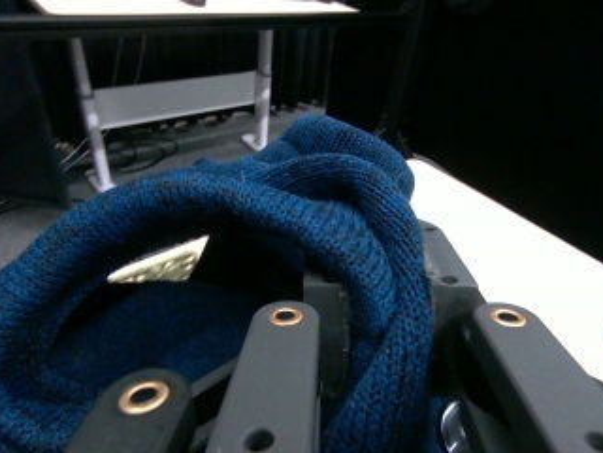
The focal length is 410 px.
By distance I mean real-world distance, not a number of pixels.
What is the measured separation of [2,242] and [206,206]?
5.036 feet

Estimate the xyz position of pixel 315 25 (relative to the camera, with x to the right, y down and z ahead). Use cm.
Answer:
(4.7, -63.6, 129.4)

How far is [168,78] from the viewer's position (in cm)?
191.4

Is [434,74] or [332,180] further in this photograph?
[434,74]

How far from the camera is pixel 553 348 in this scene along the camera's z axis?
0.208ft

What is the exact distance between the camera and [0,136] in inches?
50.89

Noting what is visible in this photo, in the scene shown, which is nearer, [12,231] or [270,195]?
[270,195]

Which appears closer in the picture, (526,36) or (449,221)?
(449,221)

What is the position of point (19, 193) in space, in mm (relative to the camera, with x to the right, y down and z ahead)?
(-921, -108, 1418)

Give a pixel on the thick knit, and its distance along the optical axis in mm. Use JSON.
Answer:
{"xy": [313, 218], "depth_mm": 89}

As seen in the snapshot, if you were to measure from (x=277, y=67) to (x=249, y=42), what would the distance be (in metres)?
0.29

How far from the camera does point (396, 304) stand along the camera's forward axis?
0.08 meters

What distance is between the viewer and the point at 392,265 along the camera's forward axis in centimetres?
8.7

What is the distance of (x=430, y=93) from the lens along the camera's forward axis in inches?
66.75

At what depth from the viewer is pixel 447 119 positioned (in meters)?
1.68

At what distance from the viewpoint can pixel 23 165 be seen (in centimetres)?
134.5

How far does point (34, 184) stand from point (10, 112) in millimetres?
241

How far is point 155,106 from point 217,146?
0.43 m
